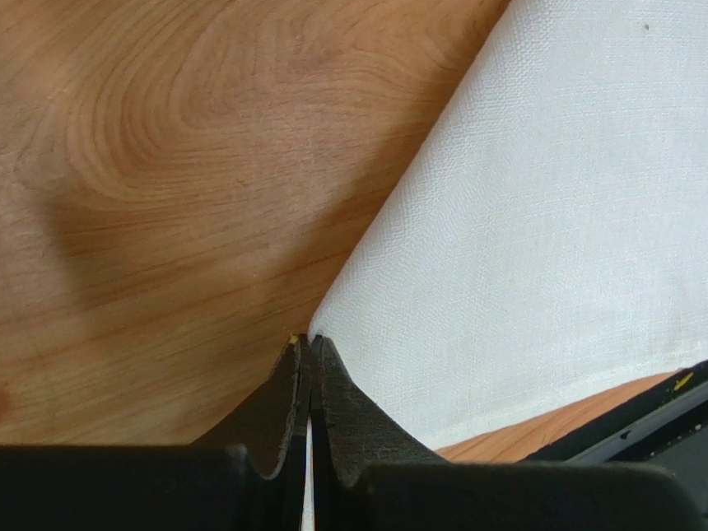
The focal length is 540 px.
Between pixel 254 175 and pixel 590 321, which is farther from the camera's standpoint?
pixel 590 321

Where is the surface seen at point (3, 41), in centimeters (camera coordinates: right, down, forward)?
(-7.8, -5.0, 11.3)

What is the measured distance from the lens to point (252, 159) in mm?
144

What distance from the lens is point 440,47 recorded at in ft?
0.519

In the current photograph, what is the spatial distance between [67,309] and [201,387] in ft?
0.146

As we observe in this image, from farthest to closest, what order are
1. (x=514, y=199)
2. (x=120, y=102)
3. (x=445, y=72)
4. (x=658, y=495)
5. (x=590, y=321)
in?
1. (x=590, y=321)
2. (x=514, y=199)
3. (x=445, y=72)
4. (x=120, y=102)
5. (x=658, y=495)

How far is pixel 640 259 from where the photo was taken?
8.60 inches

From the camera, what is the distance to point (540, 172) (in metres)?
0.185

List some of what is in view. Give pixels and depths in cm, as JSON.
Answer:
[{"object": "napkin", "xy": [596, 216], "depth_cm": 20.2}]

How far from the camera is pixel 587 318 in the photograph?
21.5cm

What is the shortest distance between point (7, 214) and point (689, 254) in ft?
0.806

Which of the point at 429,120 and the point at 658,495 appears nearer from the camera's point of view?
the point at 658,495

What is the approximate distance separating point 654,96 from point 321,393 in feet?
0.555

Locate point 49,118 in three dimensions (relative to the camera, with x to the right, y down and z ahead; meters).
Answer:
(-0.072, -0.035, 0.121)

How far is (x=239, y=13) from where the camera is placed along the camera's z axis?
0.435 ft

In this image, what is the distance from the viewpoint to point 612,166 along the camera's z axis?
0.198 m

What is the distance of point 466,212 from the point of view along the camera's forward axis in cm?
17.6
